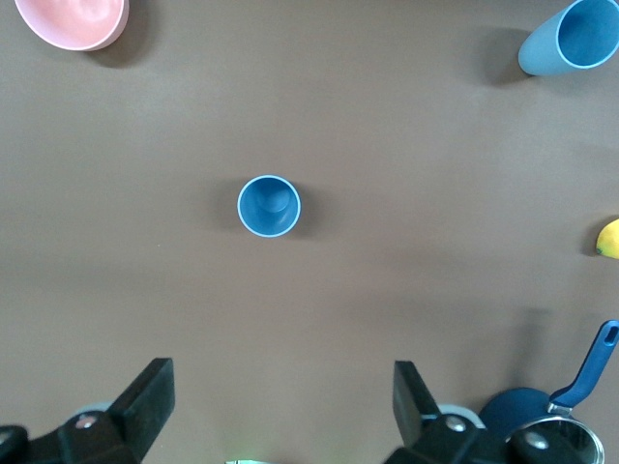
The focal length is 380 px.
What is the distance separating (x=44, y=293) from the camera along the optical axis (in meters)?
0.604

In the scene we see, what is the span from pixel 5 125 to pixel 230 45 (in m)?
0.352

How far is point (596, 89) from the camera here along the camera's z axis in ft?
1.788

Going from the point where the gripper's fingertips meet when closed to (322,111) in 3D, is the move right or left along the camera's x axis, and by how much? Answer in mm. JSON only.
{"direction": "right", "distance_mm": 26}

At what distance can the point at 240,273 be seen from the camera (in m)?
0.602

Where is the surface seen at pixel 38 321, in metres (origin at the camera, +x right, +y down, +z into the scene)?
(-0.455, 0.146, 0.616)

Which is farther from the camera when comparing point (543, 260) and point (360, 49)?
point (543, 260)

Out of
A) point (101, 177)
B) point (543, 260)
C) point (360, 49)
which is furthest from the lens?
point (543, 260)

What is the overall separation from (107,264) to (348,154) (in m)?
0.418

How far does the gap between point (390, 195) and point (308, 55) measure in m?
0.237

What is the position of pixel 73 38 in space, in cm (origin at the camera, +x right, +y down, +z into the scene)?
(-32.1, -26.3, 49.9)

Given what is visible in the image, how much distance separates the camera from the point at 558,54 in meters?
0.447

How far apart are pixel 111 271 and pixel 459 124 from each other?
587mm

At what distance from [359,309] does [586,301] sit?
1.251ft

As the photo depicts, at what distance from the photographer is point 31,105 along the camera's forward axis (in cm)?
53.9

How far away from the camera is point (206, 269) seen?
1.966 feet

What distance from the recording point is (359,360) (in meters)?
0.639

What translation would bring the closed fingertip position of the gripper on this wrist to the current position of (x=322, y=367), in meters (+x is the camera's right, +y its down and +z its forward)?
(0.029, 0.171, 0.478)

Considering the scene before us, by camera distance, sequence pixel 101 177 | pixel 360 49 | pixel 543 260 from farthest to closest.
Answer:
pixel 543 260
pixel 101 177
pixel 360 49

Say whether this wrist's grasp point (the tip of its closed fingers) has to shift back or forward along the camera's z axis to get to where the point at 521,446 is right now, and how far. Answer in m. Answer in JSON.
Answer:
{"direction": "back", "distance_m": 0.070}

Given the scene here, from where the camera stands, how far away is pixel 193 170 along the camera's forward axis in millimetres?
564

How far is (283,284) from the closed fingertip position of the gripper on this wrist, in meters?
0.445

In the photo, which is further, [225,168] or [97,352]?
[97,352]

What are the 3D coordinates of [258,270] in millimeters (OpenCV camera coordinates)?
(-85, 59, 601)

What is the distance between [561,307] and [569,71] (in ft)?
1.236

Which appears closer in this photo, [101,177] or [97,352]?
[101,177]

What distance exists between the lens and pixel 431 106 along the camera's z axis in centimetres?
54.7
